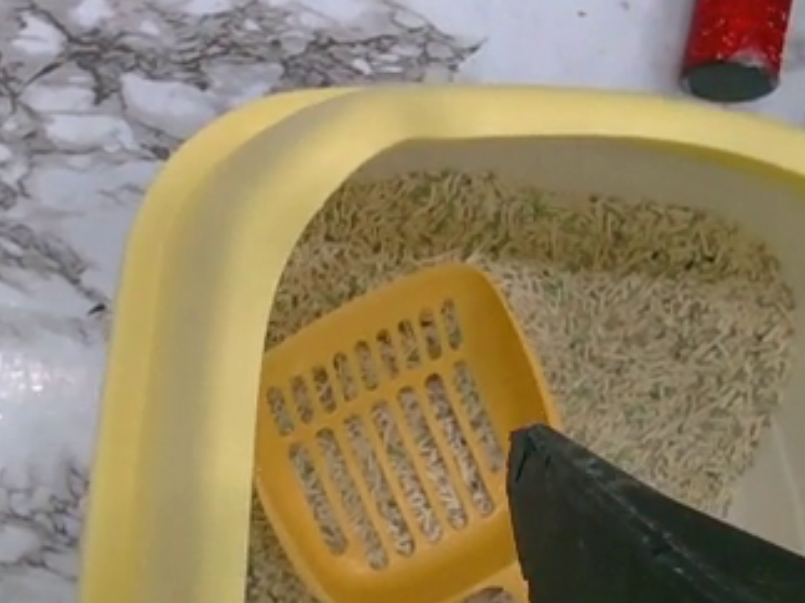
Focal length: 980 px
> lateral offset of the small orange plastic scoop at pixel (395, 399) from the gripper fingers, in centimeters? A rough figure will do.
Right 5 cm
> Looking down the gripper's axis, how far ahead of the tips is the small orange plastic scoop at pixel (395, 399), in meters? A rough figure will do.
0.13 m
